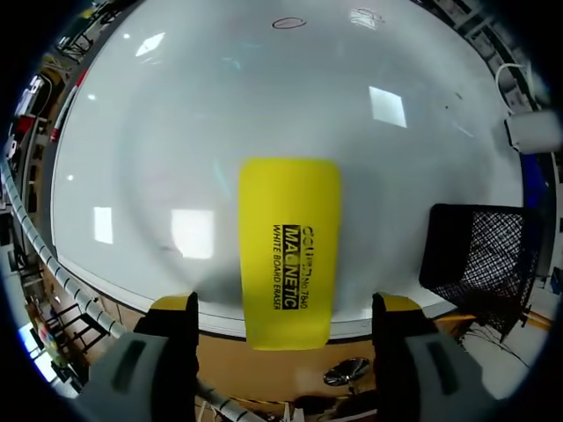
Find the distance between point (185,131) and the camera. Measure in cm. I'd say 10.6 cm.
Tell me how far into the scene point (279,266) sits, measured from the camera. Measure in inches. Around 3.4 in.
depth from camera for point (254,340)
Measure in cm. The depth is 8.8 cm.
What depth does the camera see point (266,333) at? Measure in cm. Looks like 8.8 cm.
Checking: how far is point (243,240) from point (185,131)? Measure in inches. That's roughly 3.5 in.
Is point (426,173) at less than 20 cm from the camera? yes
